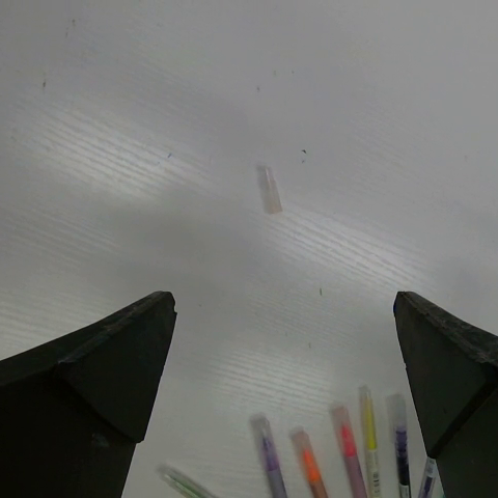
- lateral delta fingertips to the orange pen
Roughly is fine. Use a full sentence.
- The left-right offset of the orange pen with respect to the end effector is 6mm right.
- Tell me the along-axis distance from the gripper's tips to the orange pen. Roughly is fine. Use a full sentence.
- The approach-axis offset between the TCP and the orange pen is 8mm.
